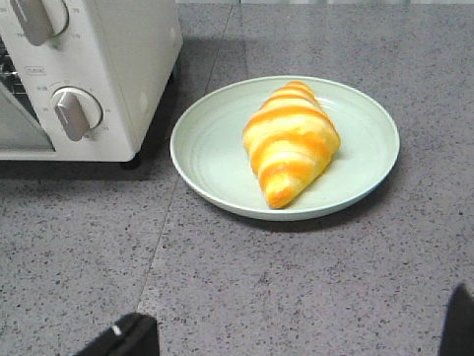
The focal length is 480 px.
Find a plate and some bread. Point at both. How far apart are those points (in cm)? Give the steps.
Plate: pixel (208, 153), depth ≈ 43.9 cm
Bread: pixel (292, 139), depth ≈ 38.9 cm
Offset in the image plane ≈ 7.6 cm
Depth offset = 43.9 - 38.9 = 5.0 cm
Straight-line distance = sqrt(offset in the image plane^2 + depth offset^2) = sqrt(7.6^2 + 5.0^2) = 9.1 cm
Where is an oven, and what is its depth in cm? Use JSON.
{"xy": [75, 60], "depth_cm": 33.3}
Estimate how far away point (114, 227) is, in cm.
38.4
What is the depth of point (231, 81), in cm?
54.1
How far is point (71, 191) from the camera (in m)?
0.414
